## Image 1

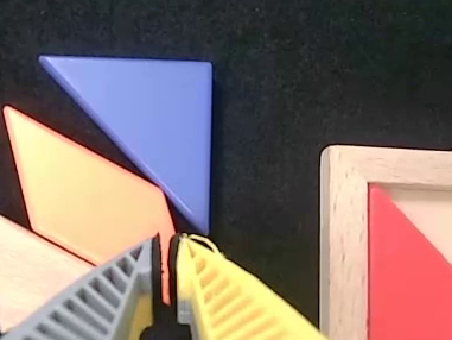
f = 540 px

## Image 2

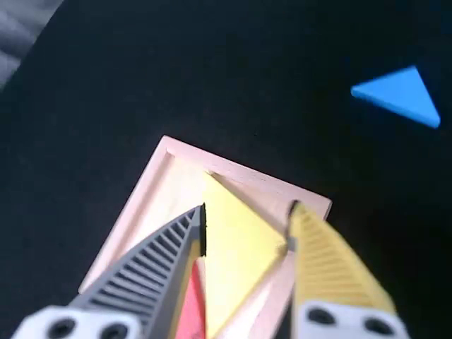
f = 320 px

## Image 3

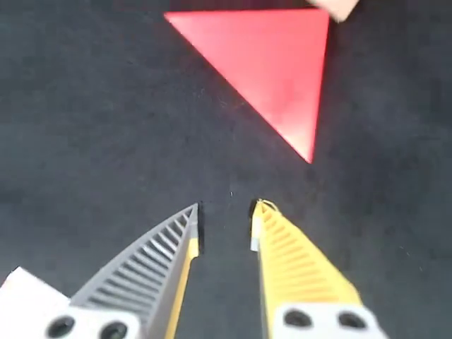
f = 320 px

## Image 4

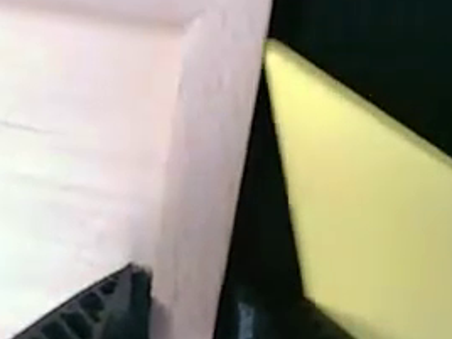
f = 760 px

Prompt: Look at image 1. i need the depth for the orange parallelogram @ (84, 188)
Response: ~13.9 cm

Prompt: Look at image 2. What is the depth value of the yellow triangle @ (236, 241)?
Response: ~19.0 cm

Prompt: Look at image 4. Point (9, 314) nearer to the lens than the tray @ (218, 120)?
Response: No

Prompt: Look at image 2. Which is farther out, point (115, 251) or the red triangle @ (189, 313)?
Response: Point (115, 251)

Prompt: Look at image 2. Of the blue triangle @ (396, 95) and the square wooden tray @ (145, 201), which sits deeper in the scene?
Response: The square wooden tray

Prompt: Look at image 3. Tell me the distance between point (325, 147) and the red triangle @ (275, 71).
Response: ~4.9 cm

